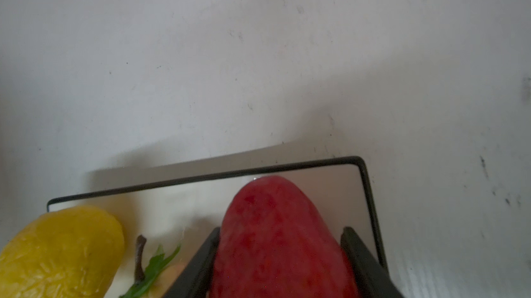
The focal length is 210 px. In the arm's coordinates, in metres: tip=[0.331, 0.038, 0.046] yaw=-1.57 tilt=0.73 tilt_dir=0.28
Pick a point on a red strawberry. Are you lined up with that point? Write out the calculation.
Red strawberry: at (281, 245)
Where the gripper would land if it went straight down: (279, 239)
Offset right in the picture ≈ 0.008 m
Offset up in the picture ≈ 0.006 m, ignoring height (the point only appears below the landing spot because of the viewpoint)
Picture right, in the arm's axes = (cos(yaw), sin(yaw)) = (cos(-1.57), sin(-1.57)) = (0.001, -1.000)
Picture up, in the arm's axes = (-sin(yaw), cos(yaw)) = (1.000, 0.001)
Move = offset right × picture right + offset up × picture up = 0.008 × (0.001, -1.000) + 0.006 × (1.000, 0.001) = (0.006, -0.008) m
Target = tip + move = (0.331, 0.038) + (0.006, -0.008) = (0.337, 0.030) m
Length of the move = √(0.006² + (-0.008)²) = 0.010 m
Lined up (within 0.02 m)? 0.010 < 0.02, so yes
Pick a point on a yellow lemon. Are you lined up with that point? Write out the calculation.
Yellow lemon: at (58, 259)
Where the gripper would land if it went straight down: (279, 239)
Offset right in the picture ≈ -0.102 m
Offset up in the picture ≈ -0.009 m
Picture right, in the arm's axes = (cos(yaw), sin(yaw)) = (cos(-1.57), sin(-1.57)) = (0.001, -1.000)
Picture up, in the arm's axes = (-sin(yaw), cos(yaw)) = (1.000, 0.001)
Move = offset right × picture right + offset up × picture up = -0.102 × (0.001, -1.000) + (-0.009) × (1.000, 0.001) = (-0.009, 0.102) m
Target = tip + move = (0.331, 0.038) + (-0.009, 0.102) = (0.322, 0.140) m
Length of the move = √((-0.009)² + 0.102²) = 0.102 m
Lined up (within 0.02 m)? 0.102 ≥ 0.02, so no
